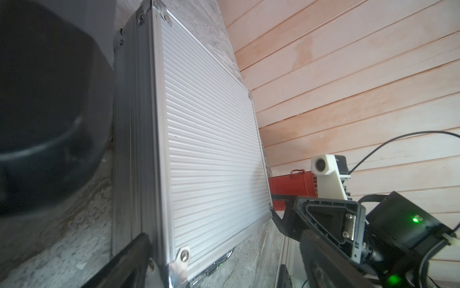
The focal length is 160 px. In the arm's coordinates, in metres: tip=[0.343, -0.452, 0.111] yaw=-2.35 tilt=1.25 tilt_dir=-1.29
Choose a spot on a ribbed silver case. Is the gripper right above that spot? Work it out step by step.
Ribbed silver case: at (192, 193)
Spot straight below the gripper: (191, 239)
Gap right in the picture ≈ -0.005 m
Gap up in the picture ≈ 0.027 m
Picture right, in the arm's axes = (cos(yaw), sin(yaw)) = (cos(-2.35), sin(-2.35)) = (-0.703, -0.711)
Picture up, in the arm's axes = (-sin(yaw), cos(yaw)) = (0.711, -0.703)
Move = gap right * picture right + gap up * picture up = -0.005 * (-0.703, -0.711) + 0.027 * (0.711, -0.703) = (0.023, -0.015) m
New position = tip + move = (0.343, -0.452) + (0.023, -0.015) = (0.366, -0.467) m
Length of the move = sqrt(0.023^2 + (-0.015)^2) = 0.027 m
Lined up (within 0.02 m)? 0.027 >= 0.02, so no
